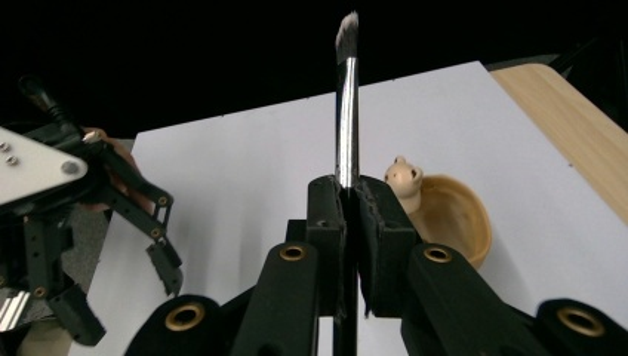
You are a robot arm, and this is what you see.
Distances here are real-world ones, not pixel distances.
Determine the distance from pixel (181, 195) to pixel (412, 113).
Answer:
Just about 12.0 in.
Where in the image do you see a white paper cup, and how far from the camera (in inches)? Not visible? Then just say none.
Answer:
none
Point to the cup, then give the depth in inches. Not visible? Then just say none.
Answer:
(445, 215), 10.4 in
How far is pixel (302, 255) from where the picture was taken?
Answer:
Somewhere near 2.7 in.
